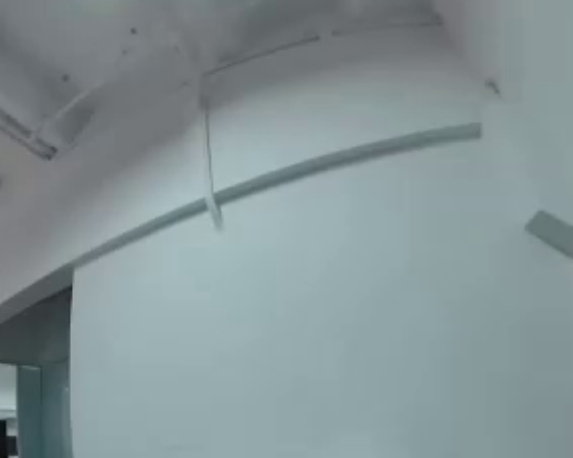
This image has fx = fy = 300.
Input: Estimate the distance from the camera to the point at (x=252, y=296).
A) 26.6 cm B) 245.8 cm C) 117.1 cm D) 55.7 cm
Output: C
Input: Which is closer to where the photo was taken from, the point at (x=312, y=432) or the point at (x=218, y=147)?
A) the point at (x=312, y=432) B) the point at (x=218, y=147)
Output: A
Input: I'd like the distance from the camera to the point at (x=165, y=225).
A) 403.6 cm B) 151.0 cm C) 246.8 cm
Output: B
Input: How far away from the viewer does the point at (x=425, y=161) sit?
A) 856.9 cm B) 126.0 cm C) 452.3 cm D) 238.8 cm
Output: B
